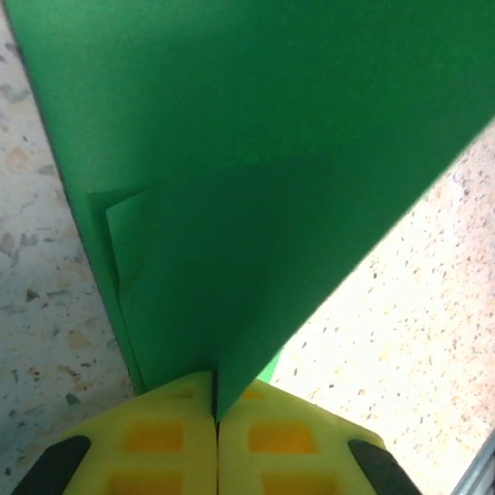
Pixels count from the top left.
fingers to the green paper at pixel x=243, y=143 forward along the tool axis (centimeters): 2.1
end effector aim correction toward the green paper at pixel x=243, y=143 (centimeters; positive means right and down): [0.5, -5.3]
